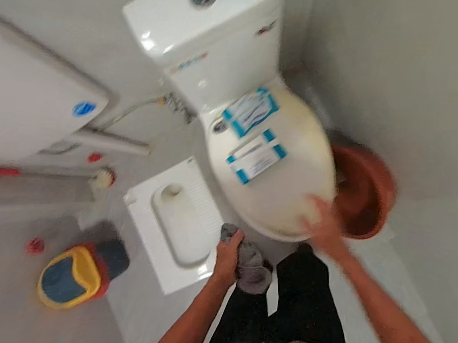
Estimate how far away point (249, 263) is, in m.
0.504
